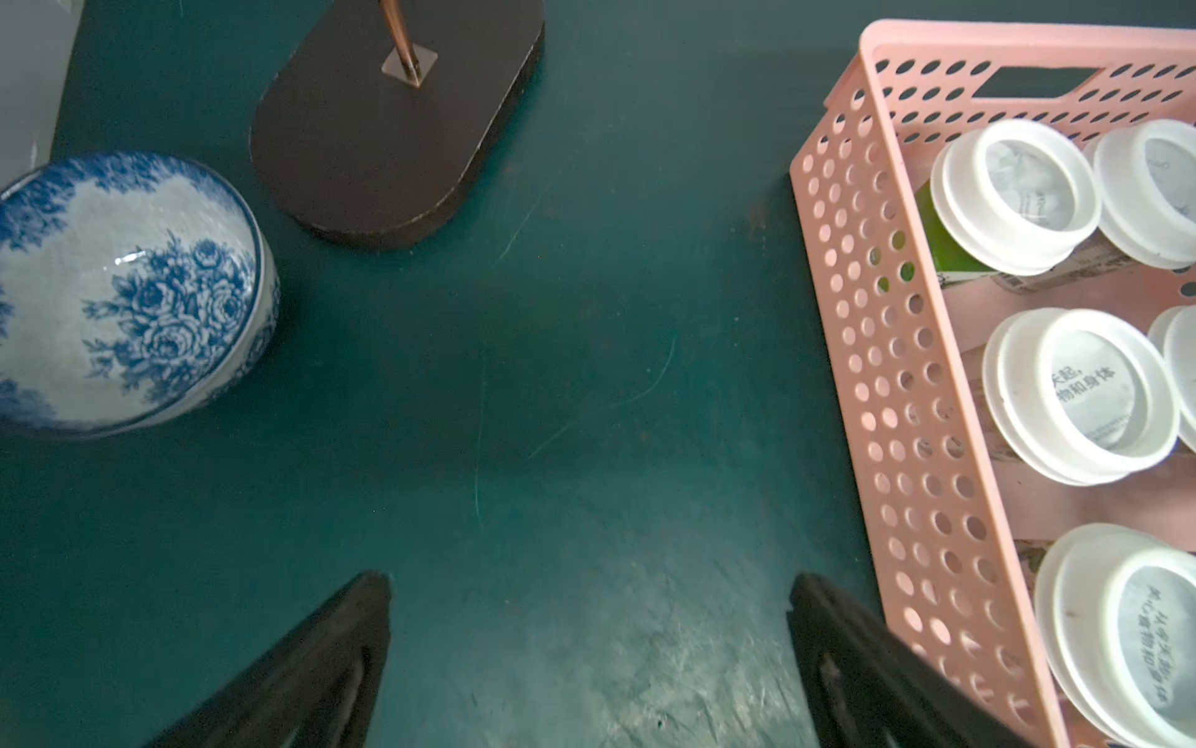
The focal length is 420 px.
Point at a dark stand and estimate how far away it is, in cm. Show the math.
Position in the image: (400, 130)
Edge pixels: (299, 46), (490, 151)
Span in the image = √((490 − 299)² + (151 − 46)²) = 218 px
True span ≈ 12.3 cm
Depth = focal length × true span / span in the image = 420 × 12.3 / 218 = 23.7 cm
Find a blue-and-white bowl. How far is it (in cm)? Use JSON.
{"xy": [130, 292], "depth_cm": 20.5}
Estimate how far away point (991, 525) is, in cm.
15.3
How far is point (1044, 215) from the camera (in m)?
0.20
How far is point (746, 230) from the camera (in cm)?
26.1
